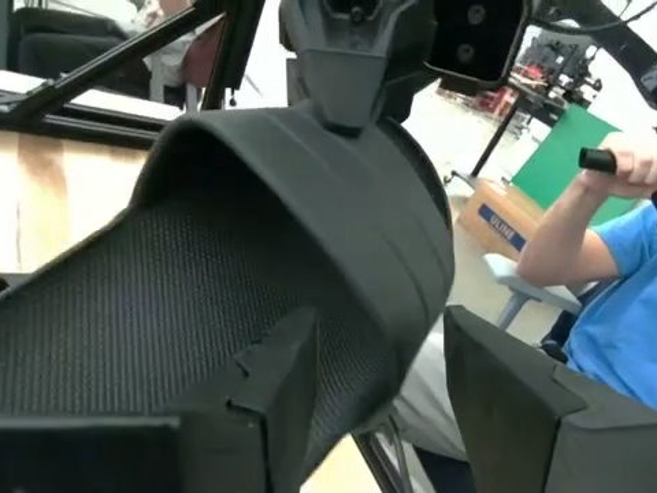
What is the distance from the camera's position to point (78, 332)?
11.0 centimetres

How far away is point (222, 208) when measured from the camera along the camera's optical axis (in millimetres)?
143

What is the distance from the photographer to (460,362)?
0.292ft

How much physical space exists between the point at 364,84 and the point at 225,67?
511mm

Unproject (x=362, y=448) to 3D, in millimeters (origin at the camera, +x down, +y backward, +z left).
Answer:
(166, -361, -28)

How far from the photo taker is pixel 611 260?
0.779m

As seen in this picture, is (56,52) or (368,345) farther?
(56,52)

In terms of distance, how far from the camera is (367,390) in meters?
0.126

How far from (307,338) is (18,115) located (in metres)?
0.605

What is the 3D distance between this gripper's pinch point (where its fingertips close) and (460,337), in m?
0.024

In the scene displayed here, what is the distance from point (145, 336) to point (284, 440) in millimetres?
64

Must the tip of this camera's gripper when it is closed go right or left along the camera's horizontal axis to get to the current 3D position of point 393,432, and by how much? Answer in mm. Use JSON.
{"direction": "right", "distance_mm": 38}

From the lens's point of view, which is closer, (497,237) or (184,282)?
(184,282)

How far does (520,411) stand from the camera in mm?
66

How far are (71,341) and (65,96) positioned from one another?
0.558 metres

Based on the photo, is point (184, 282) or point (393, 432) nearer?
point (184, 282)

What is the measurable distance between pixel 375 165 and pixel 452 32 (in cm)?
7.8

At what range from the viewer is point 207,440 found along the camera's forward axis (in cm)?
3.7

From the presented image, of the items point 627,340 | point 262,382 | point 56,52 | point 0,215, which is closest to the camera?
point 262,382

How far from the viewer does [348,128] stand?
15.3cm

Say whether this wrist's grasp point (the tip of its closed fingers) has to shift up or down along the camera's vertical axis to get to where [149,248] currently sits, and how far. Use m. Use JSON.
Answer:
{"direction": "up", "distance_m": 0.019}

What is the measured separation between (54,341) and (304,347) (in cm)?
6.5

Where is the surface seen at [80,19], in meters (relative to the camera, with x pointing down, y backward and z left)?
(-0.918, -1.836, 1.005)

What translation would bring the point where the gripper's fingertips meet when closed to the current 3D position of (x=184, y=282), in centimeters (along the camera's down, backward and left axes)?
(-1.0, -2.0, 5.6)

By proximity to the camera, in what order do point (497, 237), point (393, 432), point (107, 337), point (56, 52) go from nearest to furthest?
1. point (107, 337)
2. point (393, 432)
3. point (56, 52)
4. point (497, 237)

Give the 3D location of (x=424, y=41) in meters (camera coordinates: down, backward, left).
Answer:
(-0.086, -0.185, -0.041)

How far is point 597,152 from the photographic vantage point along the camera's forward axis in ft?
1.916
